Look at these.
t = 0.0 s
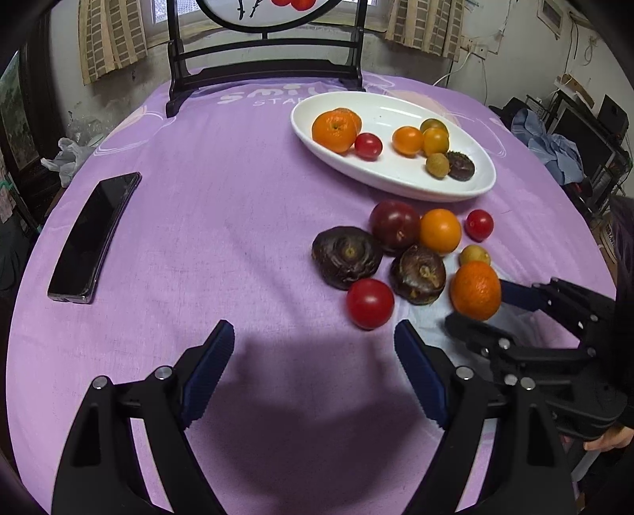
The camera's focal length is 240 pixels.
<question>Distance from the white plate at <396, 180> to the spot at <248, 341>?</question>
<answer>Measured point to point, the spot at <248, 341> and the white plate at <396, 180> are 157 mm apart.</answer>
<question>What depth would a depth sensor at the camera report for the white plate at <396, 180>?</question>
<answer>The scene depth at the white plate at <396, 180> is 175 mm.</answer>
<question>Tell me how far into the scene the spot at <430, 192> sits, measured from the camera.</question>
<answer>The spot at <430, 192> has a depth from the camera of 174 mm.</answer>
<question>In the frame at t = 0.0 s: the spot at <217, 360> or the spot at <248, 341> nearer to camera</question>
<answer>Of the spot at <248, 341> and the spot at <217, 360>, the one nearer the lens is the spot at <217, 360>.</answer>
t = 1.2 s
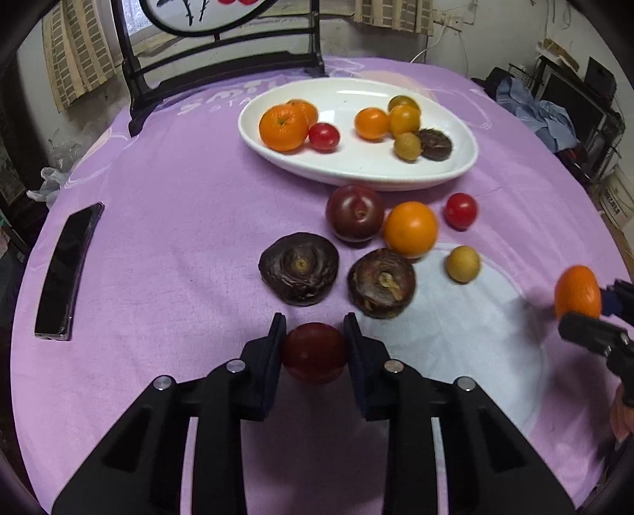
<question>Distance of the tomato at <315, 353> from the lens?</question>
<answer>The range from the camera to the tomato at <315, 353> is 100 mm.</answer>
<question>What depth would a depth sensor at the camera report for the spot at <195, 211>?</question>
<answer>Seen from the camera, the spot at <195, 211> lies at a depth of 186 mm.</answer>
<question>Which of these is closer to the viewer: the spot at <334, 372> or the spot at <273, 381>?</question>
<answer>From the camera's viewpoint, the closer of the spot at <334, 372> and the spot at <273, 381> is the spot at <273, 381>.</answer>
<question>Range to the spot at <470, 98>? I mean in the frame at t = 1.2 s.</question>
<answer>The spot at <470, 98> is at a depth of 334 mm.</answer>
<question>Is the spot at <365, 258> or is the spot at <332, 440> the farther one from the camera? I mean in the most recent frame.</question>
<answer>Given the spot at <365, 258> and the spot at <332, 440>, the farther one from the lens is the spot at <365, 258>.</answer>
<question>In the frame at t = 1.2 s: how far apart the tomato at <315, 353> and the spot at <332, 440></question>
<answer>The distance from the tomato at <315, 353> to the spot at <332, 440> is 57 mm.</answer>
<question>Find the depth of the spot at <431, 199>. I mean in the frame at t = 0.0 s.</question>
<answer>The distance between the lens and the spot at <431, 199> is 191 mm.</answer>
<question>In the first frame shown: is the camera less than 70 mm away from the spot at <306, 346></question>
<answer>no</answer>
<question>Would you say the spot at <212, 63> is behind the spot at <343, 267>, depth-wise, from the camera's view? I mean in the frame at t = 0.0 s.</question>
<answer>yes</answer>
